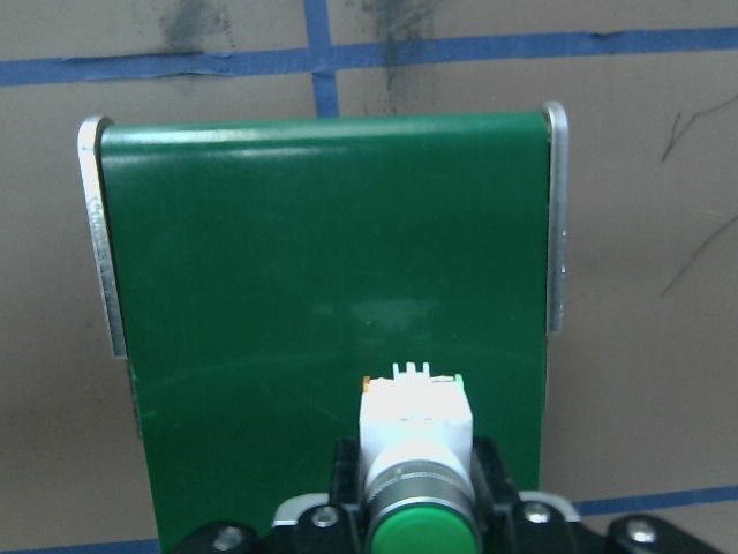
[INFO] farther from viewpoint the surface at <484, 309> vs the surface at <587, 256>: surface at <587, 256>
[INFO] measured depth of the surface at <531, 217> (centimeters): 19
[INFO] farther one between the surface at <624, 100> and the surface at <247, 488>: surface at <624, 100>
[INFO] estimated 3D distance, the surface at <587, 256> to the surface at <381, 255> (centimeters): 13
[INFO] the surface at <381, 255> distance from lens (centimeters): 19
[INFO] distance from camera to the surface at <430, 133> (centimeters): 18
